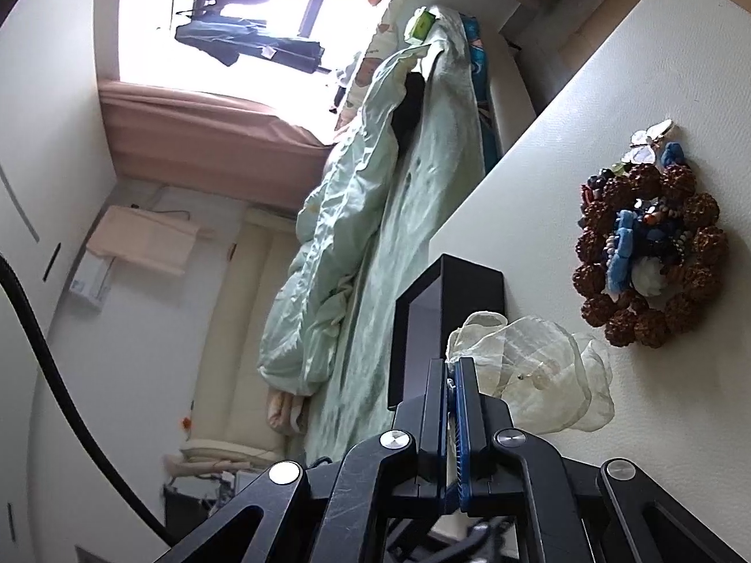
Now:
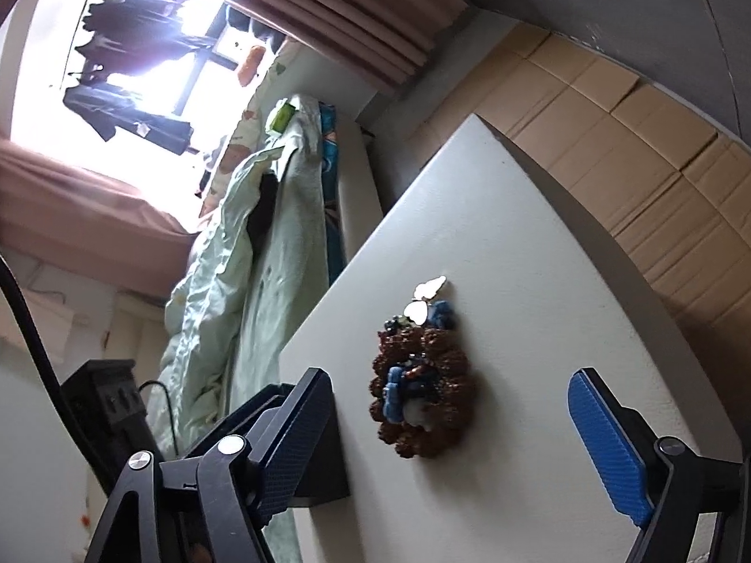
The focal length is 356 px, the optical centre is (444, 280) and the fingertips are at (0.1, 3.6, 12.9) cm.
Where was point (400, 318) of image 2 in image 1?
[614, 168]
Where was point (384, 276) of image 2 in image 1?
[576, 135]
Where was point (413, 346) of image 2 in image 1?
[649, 186]
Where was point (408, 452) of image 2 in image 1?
[625, 337]
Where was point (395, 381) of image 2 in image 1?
[628, 226]
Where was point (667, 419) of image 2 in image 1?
out of view
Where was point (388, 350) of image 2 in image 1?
[609, 196]
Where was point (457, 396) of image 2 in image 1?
[712, 253]
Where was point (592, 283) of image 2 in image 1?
out of view
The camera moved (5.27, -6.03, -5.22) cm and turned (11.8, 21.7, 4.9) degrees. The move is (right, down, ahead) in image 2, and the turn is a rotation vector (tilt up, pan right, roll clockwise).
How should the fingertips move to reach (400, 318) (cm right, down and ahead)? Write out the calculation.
Match in image 1: (614, 168)
Lens distortion: too large to triangulate
Depth by eye: about 28.0 cm
Right of the camera = (x - centre x) * depth / focal length = (400 - 444) * 28.0 / 356 = -3.5 cm
Down from the camera = (y - centre y) * depth / focal length = (318 - 280) * 28.0 / 356 = 3.0 cm
From the fingertips = (right, down, depth) - fingertips = (-3.5, 3.0, 28.0) - (0.1, 3.6, 12.9) = (-3.6, -0.6, 15.1) cm
Between the fingers? no
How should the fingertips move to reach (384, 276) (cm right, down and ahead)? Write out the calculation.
Match in image 1: (576, 135)
Lens distortion: too large to triangulate
Depth by eye: about 33.3 cm
Right of the camera = (x - centre x) * depth / focal length = (384 - 444) * 33.3 / 356 = -5.6 cm
Down from the camera = (y - centre y) * depth / focal length = (276 - 280) * 33.3 / 356 = -0.4 cm
From the fingertips = (right, down, depth) - fingertips = (-5.6, -0.4, 33.3) - (0.1, 3.6, 12.9) = (-5.7, -4.0, 20.4) cm
Between the fingers? no
